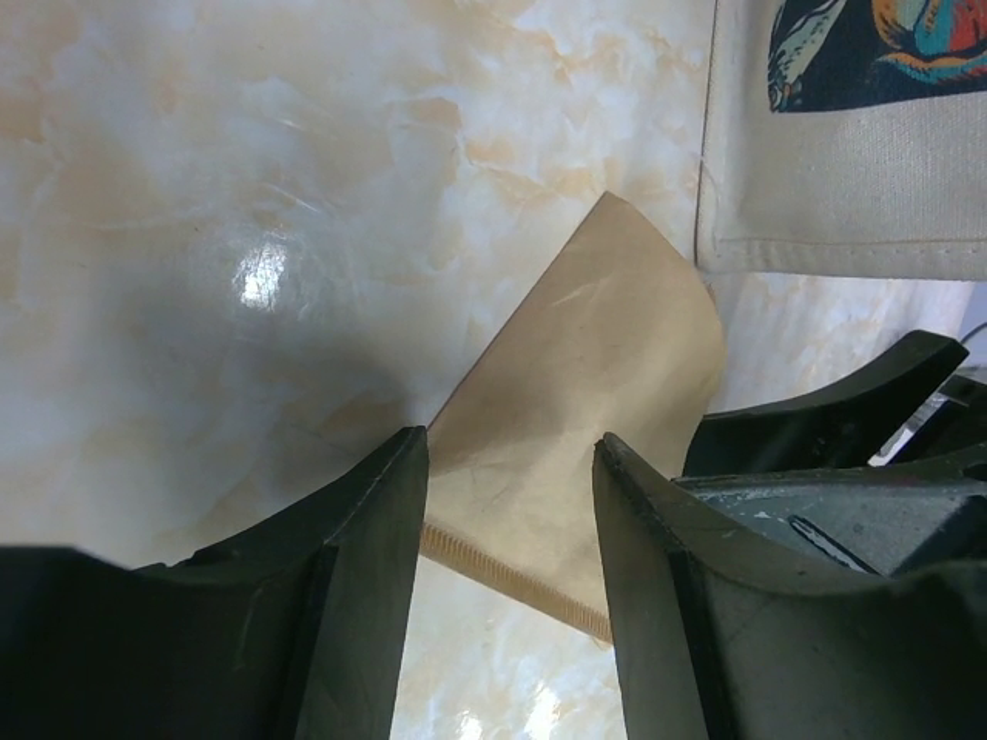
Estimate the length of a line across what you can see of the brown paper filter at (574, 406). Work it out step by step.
Physical size ≈ 12.5 cm
Endpoints: (496, 588), (652, 225)
Size in the image = √((652 − 496)² + (588 − 225)²) = 395 px
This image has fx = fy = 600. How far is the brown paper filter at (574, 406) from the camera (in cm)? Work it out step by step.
Depth = focal length × physical size ÷ size in the image = 600 × 12.5 ÷ 395 = 19.0 cm
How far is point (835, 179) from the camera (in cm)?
18.7
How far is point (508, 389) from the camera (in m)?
0.168
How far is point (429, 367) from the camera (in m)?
0.150
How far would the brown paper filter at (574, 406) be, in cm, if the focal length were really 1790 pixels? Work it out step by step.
Depth = focal length × physical size ÷ size in the image = 1790 × 12.5 ÷ 395 = 56.6 cm
